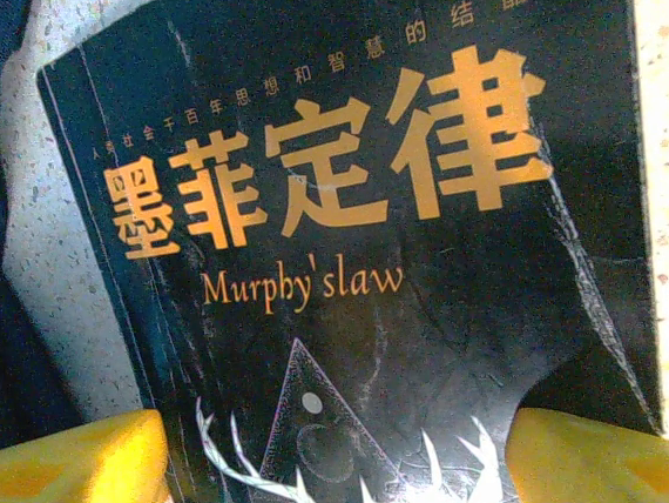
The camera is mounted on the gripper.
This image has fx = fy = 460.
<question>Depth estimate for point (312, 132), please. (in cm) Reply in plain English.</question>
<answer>The depth of point (312, 132) is 9.6 centimetres.</answer>
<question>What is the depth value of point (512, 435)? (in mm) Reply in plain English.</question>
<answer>Point (512, 435) sits 93 millimetres from the camera.</answer>
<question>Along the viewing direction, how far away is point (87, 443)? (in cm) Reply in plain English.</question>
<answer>Point (87, 443) is at a depth of 7.4 centimetres.</answer>
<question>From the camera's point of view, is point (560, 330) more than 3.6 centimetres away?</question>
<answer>Yes</answer>
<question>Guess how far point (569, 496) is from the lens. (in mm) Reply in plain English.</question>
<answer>In camera coordinates, point (569, 496) has a depth of 71 millimetres.</answer>
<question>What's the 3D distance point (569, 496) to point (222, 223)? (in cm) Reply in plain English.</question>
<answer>A string stretched from point (569, 496) to point (222, 223) would measure 9.0 centimetres.</answer>
